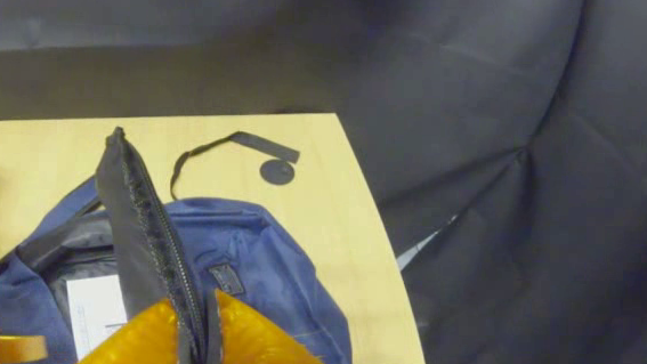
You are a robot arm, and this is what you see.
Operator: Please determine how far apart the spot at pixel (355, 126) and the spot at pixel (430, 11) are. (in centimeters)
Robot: About 28.4 centimeters, straight-line.
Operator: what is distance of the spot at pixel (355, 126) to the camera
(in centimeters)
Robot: Depth: 71.2 centimeters.
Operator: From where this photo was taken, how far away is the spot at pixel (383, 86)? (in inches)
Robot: It's roughly 25.1 inches from the lens.
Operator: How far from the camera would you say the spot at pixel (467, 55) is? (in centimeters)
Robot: It's about 57.7 centimeters away.
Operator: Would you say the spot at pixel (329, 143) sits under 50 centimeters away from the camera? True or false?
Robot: false
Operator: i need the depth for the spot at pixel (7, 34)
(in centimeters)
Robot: About 38.6 centimeters from the camera.
